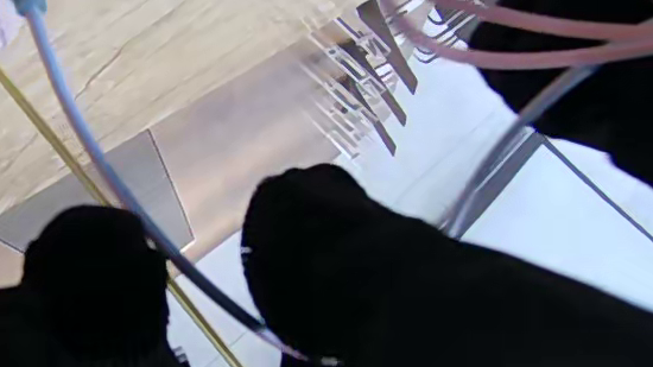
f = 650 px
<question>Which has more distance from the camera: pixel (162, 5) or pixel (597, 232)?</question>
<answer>pixel (597, 232)</answer>
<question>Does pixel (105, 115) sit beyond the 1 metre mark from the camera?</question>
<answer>no</answer>
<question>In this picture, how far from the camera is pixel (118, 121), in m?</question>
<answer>about 0.539 metres</answer>
